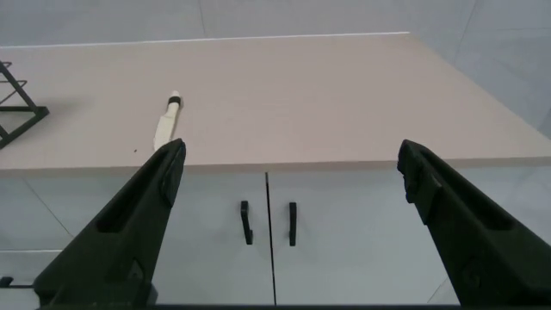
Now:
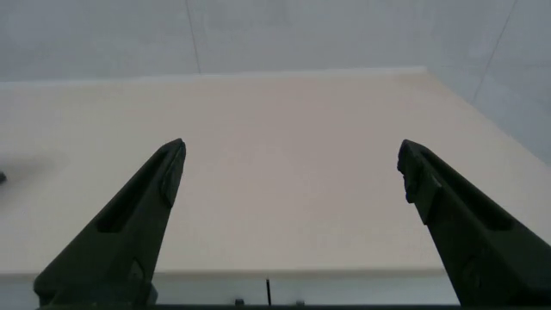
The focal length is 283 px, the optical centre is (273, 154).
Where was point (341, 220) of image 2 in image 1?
[327, 133]
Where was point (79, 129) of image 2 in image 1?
[102, 79]
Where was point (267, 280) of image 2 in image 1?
[266, 173]
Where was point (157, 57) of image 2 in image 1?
[164, 27]
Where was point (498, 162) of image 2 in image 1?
[460, 96]
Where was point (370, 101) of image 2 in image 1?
[355, 56]
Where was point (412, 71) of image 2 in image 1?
[394, 35]
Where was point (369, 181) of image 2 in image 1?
[351, 109]
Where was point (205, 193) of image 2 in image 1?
[214, 118]
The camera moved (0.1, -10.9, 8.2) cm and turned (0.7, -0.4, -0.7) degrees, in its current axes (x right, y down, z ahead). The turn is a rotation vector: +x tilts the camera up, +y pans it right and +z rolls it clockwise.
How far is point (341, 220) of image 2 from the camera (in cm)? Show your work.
Match in image 1: (327, 133)
Lens distortion: small
Without the rotation = (327, 133) rotated by (-0.7, 0.4, 0.7) degrees = (329, 137)
Shift in y = 137 - 220 = -83 px
Pixels from centre = 137 - 154 = -17 px
Depth = (focal length * move down - pixels from centre * move ahead) / shift = (283 * (-10.9) - (-17) * 8.2) / (-83) = (-3084.7 - (-139.4)) / (-83) = -2945.3 / (-83) = 35.5 cm
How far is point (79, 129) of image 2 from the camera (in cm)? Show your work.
Match in image 1: (102, 79)
Lens distortion: small
Without the rotation = (102, 79) rotated by (-0.7, 0.4, 0.7) degrees = (106, 81)
Shift in y = 81 - 129 = -48 px
Pixels from centre = 81 - 154 = -73 px
Depth = (focal length * move down - pixels from centre * move ahead) / shift = (283 * (-10.9) - (-73) * 8.2) / (-48) = (-3084.7 - (-598.6)) / (-48) = -2486.1 / (-48) = 51.8 cm
